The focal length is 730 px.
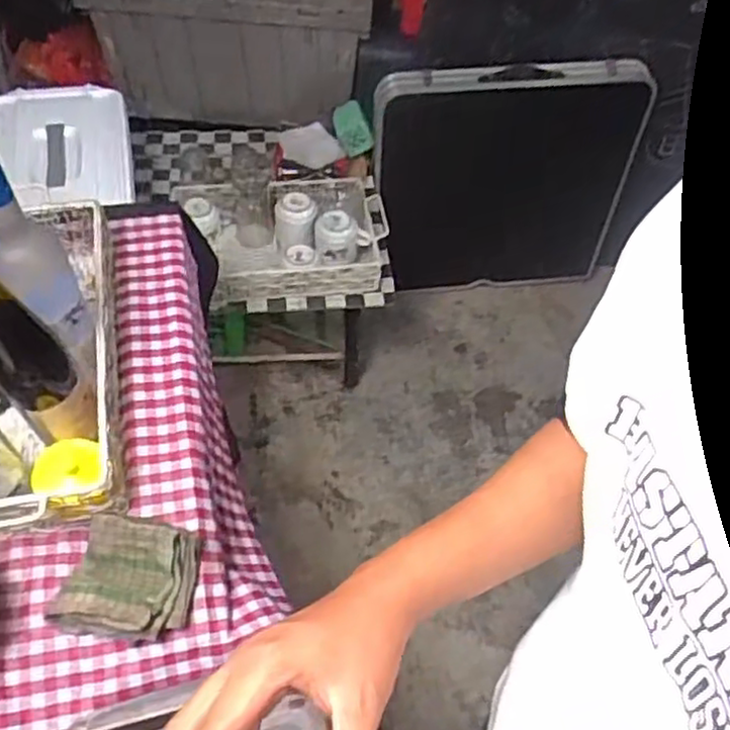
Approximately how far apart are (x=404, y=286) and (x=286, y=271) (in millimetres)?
698

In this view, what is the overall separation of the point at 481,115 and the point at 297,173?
17.91 inches

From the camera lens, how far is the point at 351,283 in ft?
4.767

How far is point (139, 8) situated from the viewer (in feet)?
4.959

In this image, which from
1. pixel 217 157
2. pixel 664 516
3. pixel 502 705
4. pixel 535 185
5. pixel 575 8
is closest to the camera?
pixel 664 516

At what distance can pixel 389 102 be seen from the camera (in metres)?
1.585

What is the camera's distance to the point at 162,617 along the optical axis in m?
0.705

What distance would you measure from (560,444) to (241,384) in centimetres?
142.9

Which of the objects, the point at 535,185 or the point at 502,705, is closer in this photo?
the point at 502,705

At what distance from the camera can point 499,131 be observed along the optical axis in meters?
1.723

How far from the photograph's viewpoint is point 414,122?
64.02 inches

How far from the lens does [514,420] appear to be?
1809 millimetres

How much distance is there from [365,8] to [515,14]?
34.0cm

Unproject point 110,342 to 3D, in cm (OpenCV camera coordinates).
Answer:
(-31.1, -2.8, 88.9)

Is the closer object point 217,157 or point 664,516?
point 664,516

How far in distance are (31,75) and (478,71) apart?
3.650ft

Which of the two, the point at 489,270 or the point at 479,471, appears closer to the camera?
the point at 479,471

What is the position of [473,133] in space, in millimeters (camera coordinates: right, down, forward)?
(256, -545, 1713)

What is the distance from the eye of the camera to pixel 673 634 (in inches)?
11.67

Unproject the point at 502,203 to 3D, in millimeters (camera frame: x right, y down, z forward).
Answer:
(365, -429, 1933)

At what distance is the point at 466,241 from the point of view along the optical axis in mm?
2006

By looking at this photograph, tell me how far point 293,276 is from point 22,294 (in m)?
0.730

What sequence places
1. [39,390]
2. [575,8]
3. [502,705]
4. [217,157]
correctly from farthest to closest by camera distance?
1. [217,157]
2. [575,8]
3. [39,390]
4. [502,705]
